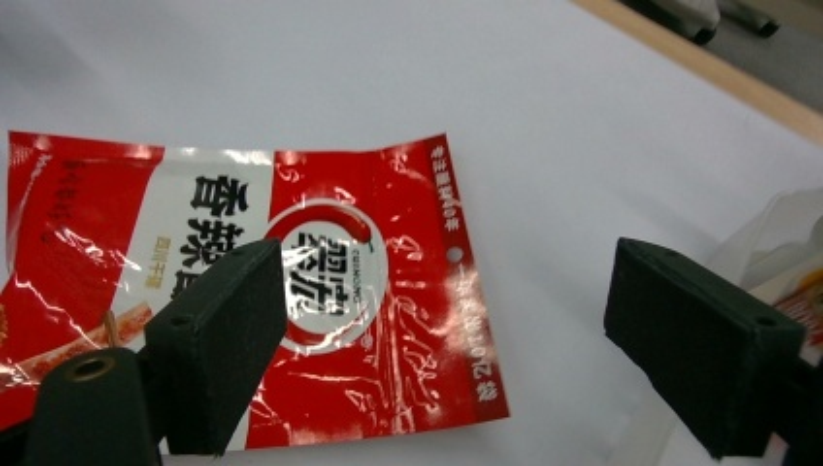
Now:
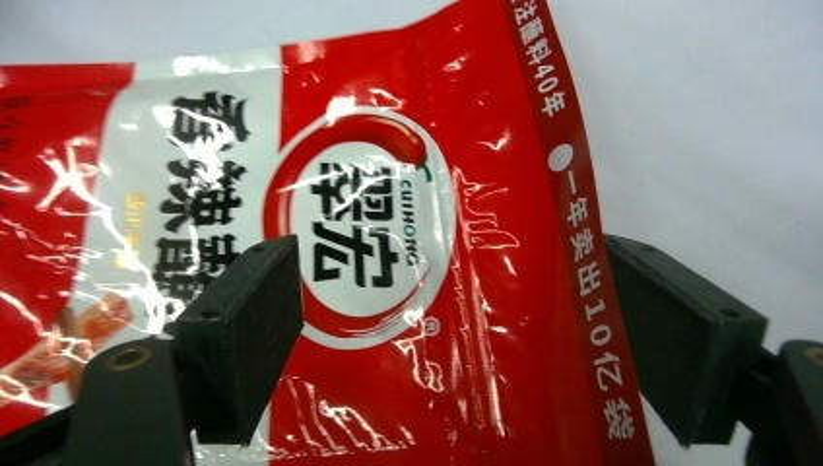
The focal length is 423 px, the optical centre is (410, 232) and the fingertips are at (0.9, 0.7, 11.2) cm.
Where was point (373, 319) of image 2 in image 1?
[328, 335]
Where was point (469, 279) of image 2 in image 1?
[394, 315]
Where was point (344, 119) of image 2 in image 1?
[316, 205]
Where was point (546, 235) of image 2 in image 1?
[444, 296]
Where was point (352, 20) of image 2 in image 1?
[326, 142]
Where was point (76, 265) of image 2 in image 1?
[116, 283]
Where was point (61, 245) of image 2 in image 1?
[105, 268]
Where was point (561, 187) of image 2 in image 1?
[455, 271]
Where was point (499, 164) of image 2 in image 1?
[417, 248]
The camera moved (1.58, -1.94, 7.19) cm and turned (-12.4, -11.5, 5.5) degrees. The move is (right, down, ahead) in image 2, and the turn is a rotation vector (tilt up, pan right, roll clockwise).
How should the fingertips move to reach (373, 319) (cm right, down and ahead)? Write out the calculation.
In image 1: (328, 335)
Lens distortion: small
With the camera's turn undone = (328, 335) rotated by (12.4, 11.5, -5.5) degrees = (421, 243)
Parallax in y = 243 − 319 = -76 px
Pixels from centre = 243 − 232 = 11 px
Depth = (focal length × move down − pixels from centre × move ahead) / parallax = (423 × (-1.94) − 11 × 7.19) / (-76) = (-820.62 − 79.09) / (-76) = -899.71 / (-76) = 11.8 cm
Right of the camera = (x − centre x) × depth / focal length = (373 − 410) × 11.8 / 423 = -1.0 cm
Down from the camera = (y − centre y) × depth / focal length = (319 − 232) × 11.8 / 423 = 2.4 cm
From the fingertips = (right, down, depth) − fingertips = (-1.0, 2.4, 11.8) − (0.9, 0.7, 11.2) = (-1.9, 1.7, 0.6) cm
Between the fingers? no
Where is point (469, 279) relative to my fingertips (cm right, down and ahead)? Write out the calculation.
In image 1: (394, 315)
Lens distortion: small
With the camera's turn undone = (394, 315) rotated by (12.4, 11.5, -5.5) degrees = (483, 220)
Parallax in y = 220 − 279 = -59 px
Pixels from centre = 220 − 232 = -12 px
Depth = (focal length × move down − pixels from centre × move ahead) / parallax = (423 × (-1.94) − (-12) × 7.19) / (-59) = (-820.62 − (-86.28)) / (-59) = -734.34 / (-59) = 12.4 cm
Right of the camera = (x − centre x) × depth / focal length = (469 − 410) × 12.4 / 423 = 1.7 cm
Down from the camera = (y − centre y) × depth / focal length = (279 − 232) × 12.4 / 423 = 1.4 cm
From the fingertips = (right, down, depth) − fingertips = (1.7, 1.4, 12.4) − (0.9, 0.7, 11.2) = (0.8, 0.7, 1.2) cm
Between the fingers? maybe
